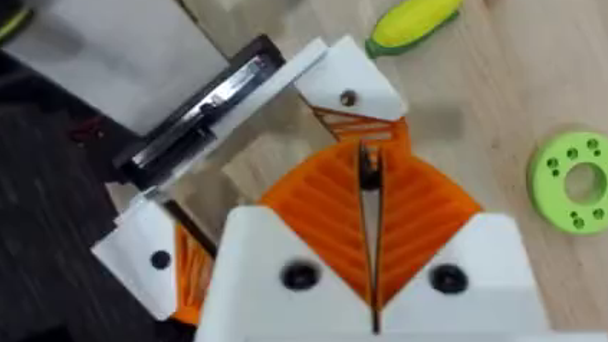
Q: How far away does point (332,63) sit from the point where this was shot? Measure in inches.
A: The camera is 10.6 in from point (332,63).
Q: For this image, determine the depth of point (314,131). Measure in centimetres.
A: Maybe 45.1 cm.
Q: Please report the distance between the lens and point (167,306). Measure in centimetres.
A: The depth is 29.0 cm.
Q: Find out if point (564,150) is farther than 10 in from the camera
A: Yes
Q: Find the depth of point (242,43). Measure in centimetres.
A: Approximately 44.6 cm.
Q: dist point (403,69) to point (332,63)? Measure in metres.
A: About 0.188 m.
